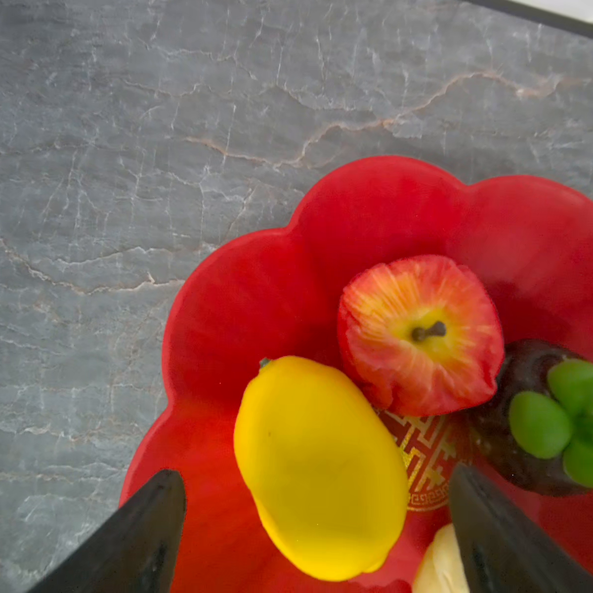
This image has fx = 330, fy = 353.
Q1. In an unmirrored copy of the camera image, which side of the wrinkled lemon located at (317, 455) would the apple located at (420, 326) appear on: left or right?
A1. right

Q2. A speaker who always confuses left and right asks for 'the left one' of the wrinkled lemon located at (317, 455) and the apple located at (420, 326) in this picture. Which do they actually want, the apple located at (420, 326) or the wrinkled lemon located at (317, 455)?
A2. the apple

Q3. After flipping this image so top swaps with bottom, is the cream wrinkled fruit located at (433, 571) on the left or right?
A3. right

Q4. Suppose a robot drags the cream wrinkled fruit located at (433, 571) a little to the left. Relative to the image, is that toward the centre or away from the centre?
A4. toward the centre

